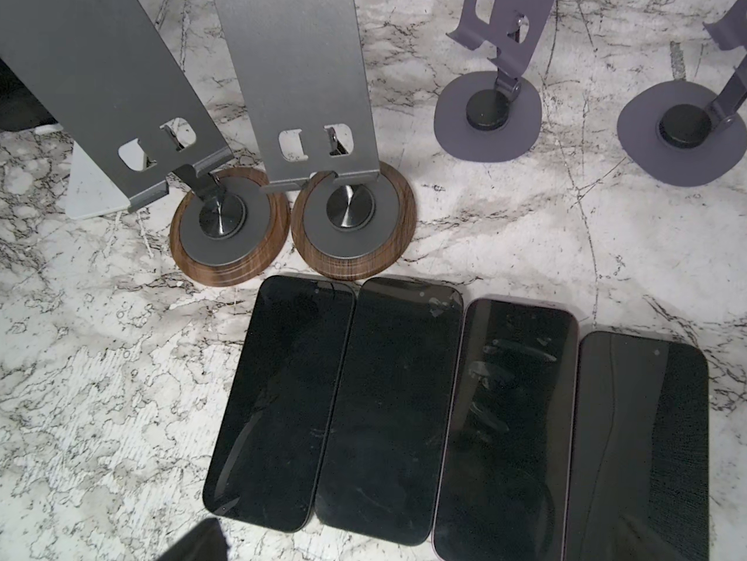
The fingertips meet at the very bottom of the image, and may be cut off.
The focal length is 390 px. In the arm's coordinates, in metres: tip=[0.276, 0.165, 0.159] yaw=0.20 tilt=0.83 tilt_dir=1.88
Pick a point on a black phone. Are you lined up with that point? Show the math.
Black phone: at (382, 460)
Where the gripper would land if lowered vertically: (437, 503)
Offset right in the image ≈ -0.032 m
Offset up in the image ≈ 0.022 m
Image right, in the arm's axes = (cos(yaw), sin(yaw)) = (cos(0.20), sin(0.20)) = (0.980, 0.199)
Image up, in the arm's axes = (-sin(yaw), cos(yaw)) = (-0.199, 0.980)
Move = offset right × image right + offset up × image up = -0.032 × (0.980, 0.199) + 0.022 × (-0.199, 0.980) = (-0.036, 0.015) m
Goal = tip + move = (0.276, 0.165) + (-0.036, 0.015) = (0.240, 0.180) m
Distance to move = √((-0.036)² + 0.015²) = 0.039 m
Lined up (within 0.02 m)? 0.039 ≥ 0.02, so no
